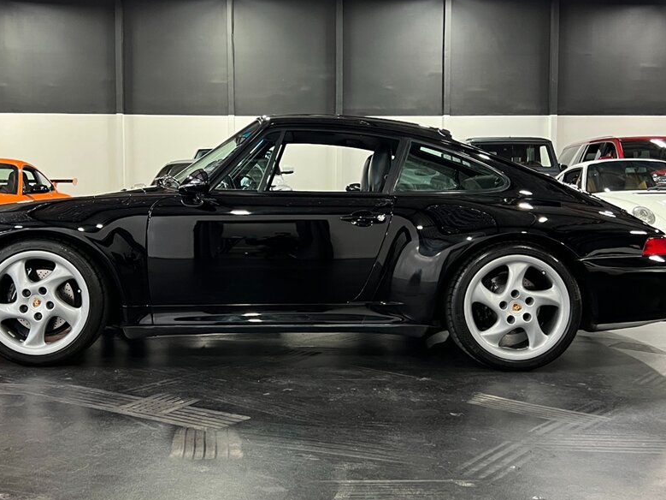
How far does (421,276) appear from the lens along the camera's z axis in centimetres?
322

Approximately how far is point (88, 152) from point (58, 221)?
38.8ft

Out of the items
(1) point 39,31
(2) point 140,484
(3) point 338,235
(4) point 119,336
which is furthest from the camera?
(1) point 39,31

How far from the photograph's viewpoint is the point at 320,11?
14.4 metres

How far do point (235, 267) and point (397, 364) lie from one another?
98 centimetres

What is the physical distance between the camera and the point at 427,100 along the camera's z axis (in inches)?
574

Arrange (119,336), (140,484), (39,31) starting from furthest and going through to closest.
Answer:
1. (39,31)
2. (119,336)
3. (140,484)

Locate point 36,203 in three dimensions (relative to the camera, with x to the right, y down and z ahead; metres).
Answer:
(-1.50, -0.24, 3.31)

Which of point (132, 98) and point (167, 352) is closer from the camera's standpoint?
point (167, 352)

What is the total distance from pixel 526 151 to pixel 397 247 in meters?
7.62

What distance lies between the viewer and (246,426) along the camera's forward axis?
8.24ft

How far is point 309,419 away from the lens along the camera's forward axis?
8.57 feet

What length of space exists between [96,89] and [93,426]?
1309 centimetres

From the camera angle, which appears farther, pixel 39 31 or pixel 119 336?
pixel 39 31

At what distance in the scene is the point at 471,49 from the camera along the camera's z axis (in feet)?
48.2

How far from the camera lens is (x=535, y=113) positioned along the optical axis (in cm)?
1501

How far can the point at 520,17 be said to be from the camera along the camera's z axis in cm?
1491

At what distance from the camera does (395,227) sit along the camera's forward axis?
326cm

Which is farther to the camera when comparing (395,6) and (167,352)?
(395,6)

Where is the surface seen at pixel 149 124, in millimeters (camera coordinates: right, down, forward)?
(-3989, -2715, 14258)

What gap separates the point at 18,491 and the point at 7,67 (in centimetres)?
1414

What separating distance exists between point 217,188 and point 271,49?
11.9 m

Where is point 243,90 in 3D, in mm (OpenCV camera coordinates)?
(-1955, -3456, 14355)
